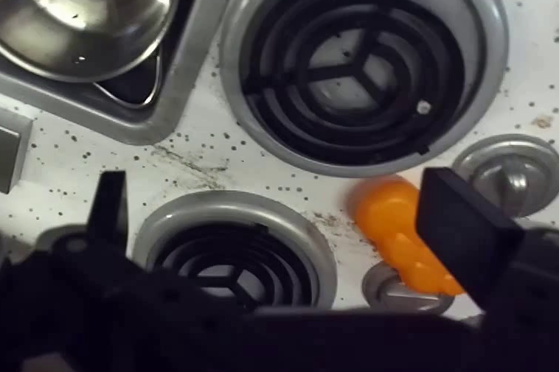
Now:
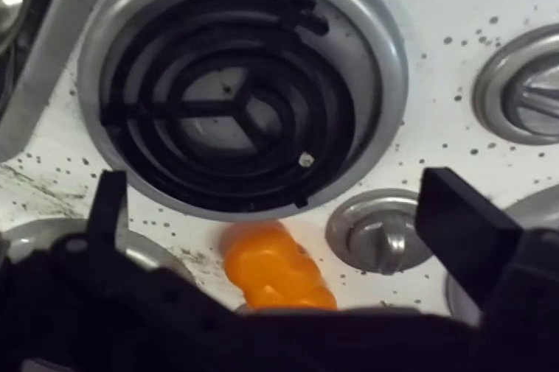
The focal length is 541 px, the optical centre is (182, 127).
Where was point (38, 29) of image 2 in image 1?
[184, 24]
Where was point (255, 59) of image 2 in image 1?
[369, 22]
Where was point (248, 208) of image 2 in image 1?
[372, 159]
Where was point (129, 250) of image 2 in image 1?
[266, 214]
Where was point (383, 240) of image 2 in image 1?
[504, 182]
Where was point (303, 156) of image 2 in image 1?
[420, 104]
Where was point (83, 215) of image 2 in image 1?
[223, 187]
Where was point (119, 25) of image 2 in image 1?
[251, 10]
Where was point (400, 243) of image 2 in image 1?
[522, 181]
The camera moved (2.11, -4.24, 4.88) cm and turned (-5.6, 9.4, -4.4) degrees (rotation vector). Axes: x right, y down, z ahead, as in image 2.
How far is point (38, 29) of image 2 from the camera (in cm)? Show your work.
Same point in image 1: (184, 24)
Lens distortion: small
Without the rotation = (184, 24) rotated by (5.6, -9.4, 4.4) degrees = (104, -37)
Shift in x = 104 - 38 = 66 px
Pixels from centre = 104 - 182 = -78 px
Depth = (focal length × move right - pixels from centre × move ahead) / shift = (541 × 2.11 - (-78) × 4.88) / 66 = (1141.51 - (-380.64)) / 66 = 1522.15 / 66 = 23.1 cm
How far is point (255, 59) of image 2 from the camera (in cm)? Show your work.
Same point in image 1: (369, 22)
Lens distortion: small
Without the rotation = (369, 22) rotated by (5.6, -9.4, 4.4) degrees = (286, -17)
Shift in y = -17 - 59 = -76 px
Pixels from centre = -17 - 127 = -144 px
Depth = (focal length × move down - pixels from centre × move ahead) / shift = (541 × (-4.24) - (-144) × 4.88) / (-76) = (-2293.84 - (-702.72)) / (-76) = -1591.12 / (-76) = 20.9 cm
